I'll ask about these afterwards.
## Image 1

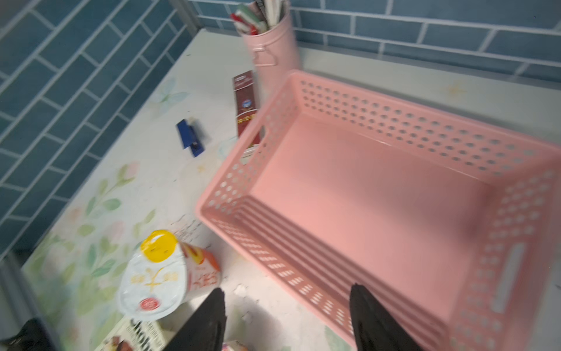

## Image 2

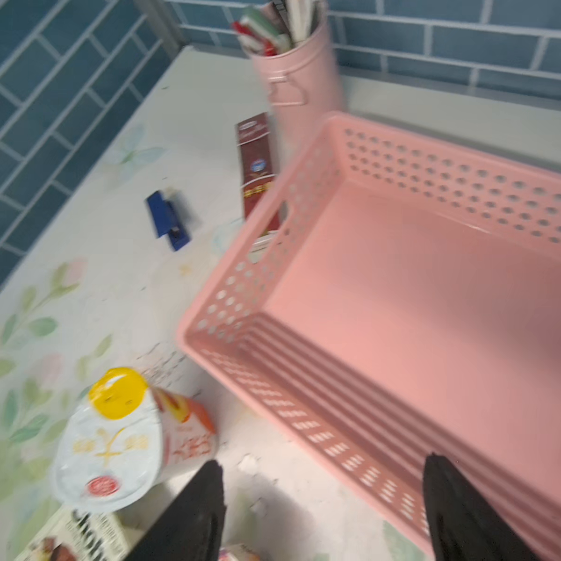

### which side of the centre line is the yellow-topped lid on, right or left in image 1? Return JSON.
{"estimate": "left"}

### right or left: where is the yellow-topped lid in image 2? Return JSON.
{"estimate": "left"}

